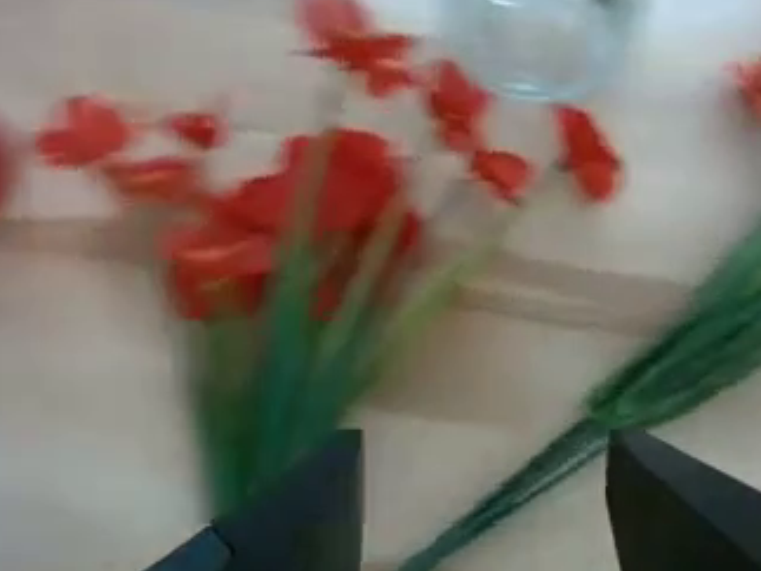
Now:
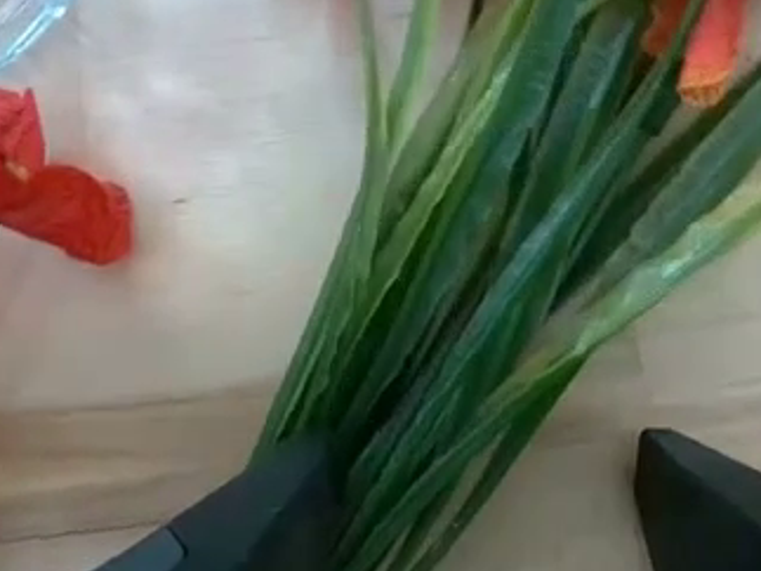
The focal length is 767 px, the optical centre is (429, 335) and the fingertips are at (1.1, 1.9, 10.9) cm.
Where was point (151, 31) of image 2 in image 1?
[642, 103]
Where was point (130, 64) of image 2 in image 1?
[630, 116]
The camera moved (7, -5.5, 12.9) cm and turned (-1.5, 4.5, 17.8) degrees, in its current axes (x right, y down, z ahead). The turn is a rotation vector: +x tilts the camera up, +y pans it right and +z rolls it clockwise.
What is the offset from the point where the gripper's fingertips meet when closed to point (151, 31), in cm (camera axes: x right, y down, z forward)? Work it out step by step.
In image 1: (642, 103)
Lens distortion: small
Without the rotation = (642, 103) rotated by (1.5, -4.5, -17.8) degrees = (498, 40)
Disparity in x = 498 - 151 = 347 px
Pixels from centre = 498 - 429 = 69 px
Depth = (focal length * move right - pixels from centre * move ahead) / disparity = (767 * 7 - 69 * 12.9) / 347 = (5369 - 890.1) / 347 = 4478.9 / 347 = 12.9 cm
Right of the camera = (x - centre x) * depth / focal length = (151 - 429) * 12.9 / 767 = -4.7 cm
Down from the camera = (y - centre y) * depth / focal length = (31 - 335) * 12.9 / 767 = -5.1 cm
From the fingertips = (right, down, depth) - fingertips = (-4.7, -5.1, 12.9) - (1.1, 1.9, 10.9) = (-5.8, -7.0, 2.0) cm
Is that point where the fingertips would close? no
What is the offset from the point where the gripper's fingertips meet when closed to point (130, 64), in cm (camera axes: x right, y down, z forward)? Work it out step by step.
In image 1: (630, 116)
Lens distortion: small
Without the rotation = (630, 116) rotated by (1.5, -4.5, -17.8) degrees = (491, 56)
Disparity in x = 491 - 130 = 361 px
Pixels from centre = 491 - 429 = 62 px
Depth = (focal length * move right - pixels from centre * move ahead) / disparity = (767 * 7 - 62 * 12.9) / 361 = (5369 - 799.8) / 361 = 4569.2 / 361 = 12.7 cm
Right of the camera = (x - centre x) * depth / focal length = (130 - 429) * 12.7 / 767 = -5.0 cm
Down from the camera = (y - centre y) * depth / focal length = (64 - 335) * 12.7 / 767 = -4.5 cm
From the fingertips = (right, down, depth) - fingertips = (-5.0, -4.5, 12.7) - (1.1, 1.9, 10.9) = (-6.1, -6.4, 1.8) cm
Is that point where the fingertips would close? no
